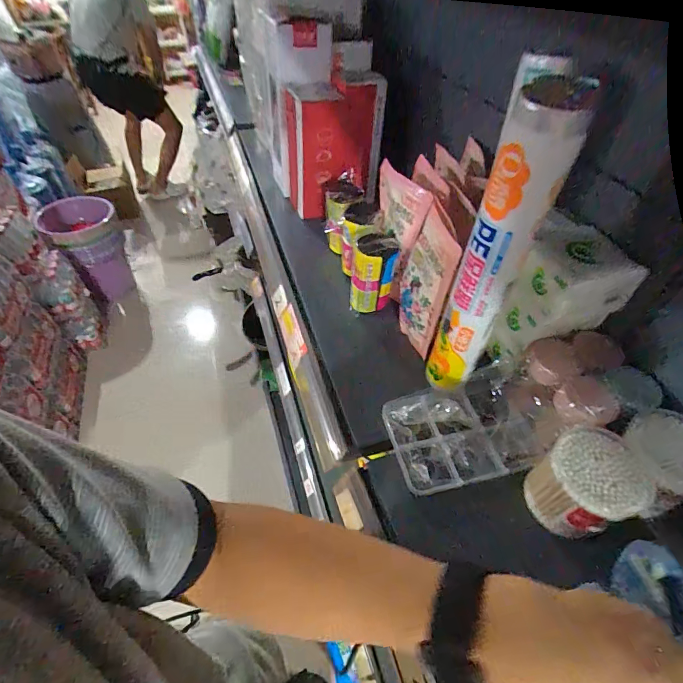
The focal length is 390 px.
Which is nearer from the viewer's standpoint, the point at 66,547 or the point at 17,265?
the point at 66,547

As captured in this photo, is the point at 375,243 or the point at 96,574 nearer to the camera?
the point at 96,574

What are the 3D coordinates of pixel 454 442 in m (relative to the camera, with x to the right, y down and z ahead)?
(0.117, 0.104, 0.401)

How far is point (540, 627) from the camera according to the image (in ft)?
0.674

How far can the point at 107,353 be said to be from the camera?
2.005 meters

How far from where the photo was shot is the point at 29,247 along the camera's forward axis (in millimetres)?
1721

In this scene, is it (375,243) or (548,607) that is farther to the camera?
(375,243)

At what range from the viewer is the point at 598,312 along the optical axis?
39.1 centimetres

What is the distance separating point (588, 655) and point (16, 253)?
2.167 m

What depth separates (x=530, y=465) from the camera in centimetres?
38.8

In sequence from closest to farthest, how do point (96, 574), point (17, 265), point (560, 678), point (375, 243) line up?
point (560, 678)
point (96, 574)
point (375, 243)
point (17, 265)

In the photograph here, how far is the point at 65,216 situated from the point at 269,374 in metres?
1.663

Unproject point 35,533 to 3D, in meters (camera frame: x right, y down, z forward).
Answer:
(-0.153, 0.096, 0.194)

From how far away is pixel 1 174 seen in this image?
77.02 inches

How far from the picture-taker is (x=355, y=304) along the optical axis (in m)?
0.540

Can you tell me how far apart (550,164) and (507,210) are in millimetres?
39

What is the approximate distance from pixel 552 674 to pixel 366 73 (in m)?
0.758

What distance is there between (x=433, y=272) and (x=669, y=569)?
323 mm

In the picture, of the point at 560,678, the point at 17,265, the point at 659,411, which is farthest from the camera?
the point at 17,265

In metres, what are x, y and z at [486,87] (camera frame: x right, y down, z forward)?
(0.181, -0.318, 0.485)

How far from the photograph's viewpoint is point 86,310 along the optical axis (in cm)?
193.0

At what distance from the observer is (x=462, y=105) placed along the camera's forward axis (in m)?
0.491

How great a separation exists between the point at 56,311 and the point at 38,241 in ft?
1.065
